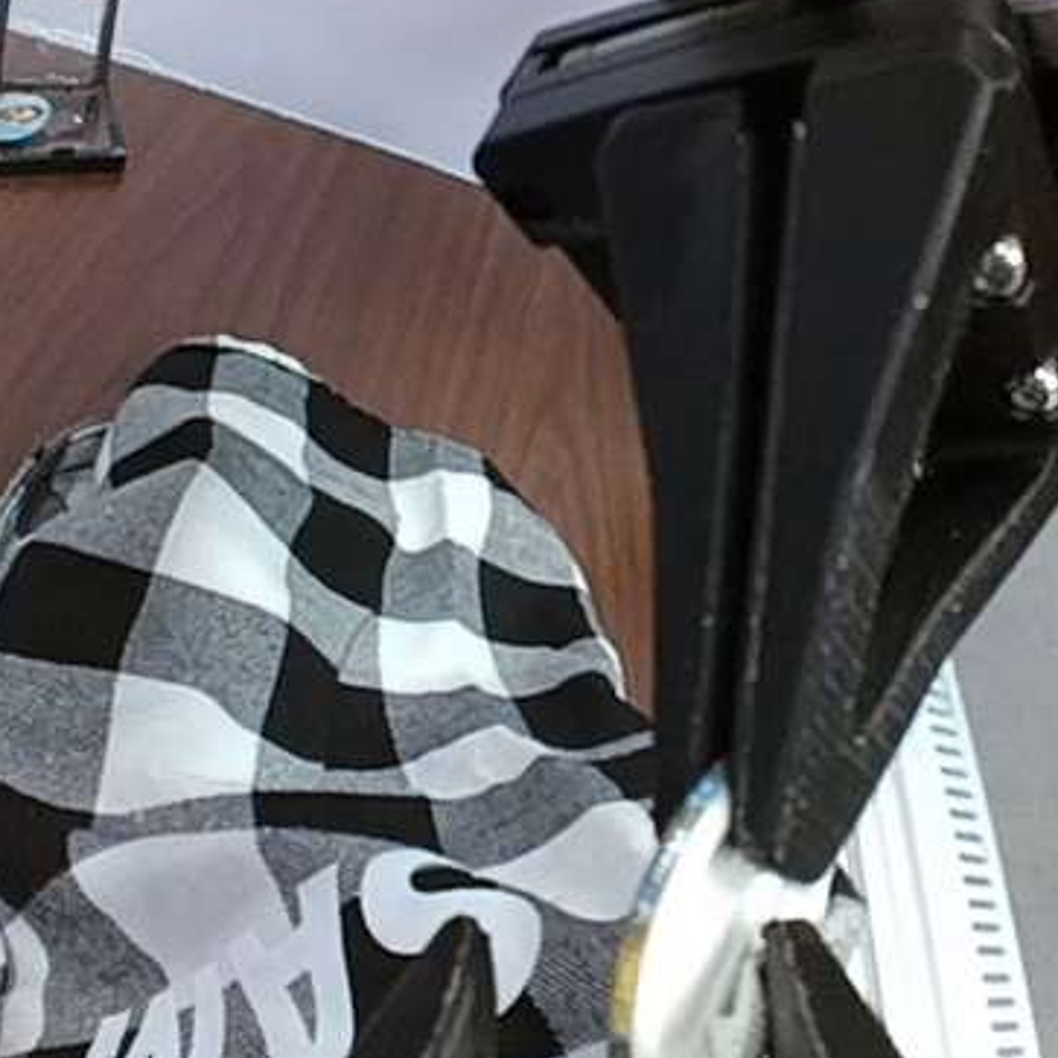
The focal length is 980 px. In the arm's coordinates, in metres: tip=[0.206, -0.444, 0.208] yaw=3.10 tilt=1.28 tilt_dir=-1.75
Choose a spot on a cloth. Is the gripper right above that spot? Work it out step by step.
Cloth: at (272, 686)
Spot straight below the gripper: (627, 965)
Gap right in the image ≈ -0.041 m
Gap up in the image ≈ 0.104 m
Image right, in the arm's axes = (cos(yaw), sin(yaw)) = (cos(3.10), sin(3.10)) = (-0.999, 0.042)
Image up, in the arm's axes = (-sin(yaw), cos(yaw)) = (-0.042, -0.999)
Move = gap right · image right + gap up · image up = -0.041 · (-0.999, 0.042) + 0.104 · (-0.042, -0.999) = (0.037, -0.106) m
Goal = tip + move = (0.206, -0.444) + (0.037, -0.106) = (0.243, -0.550) m
Length of the move = √(0.037² + (-0.106)²) = 0.112 m
Lined up (within 0.02 m)? 0.112 ≥ 0.02, so no
